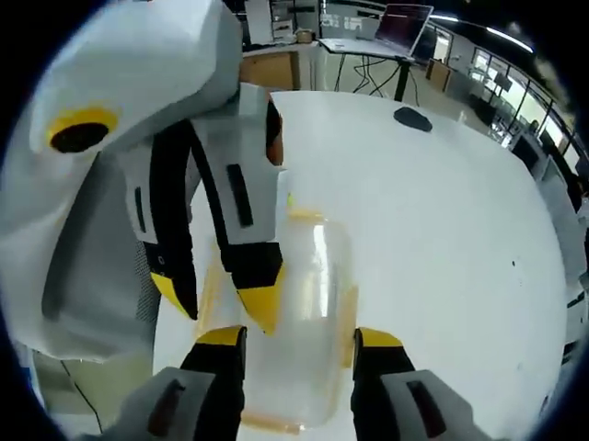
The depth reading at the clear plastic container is 6.5 inches.
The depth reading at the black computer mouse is 13.5 inches.
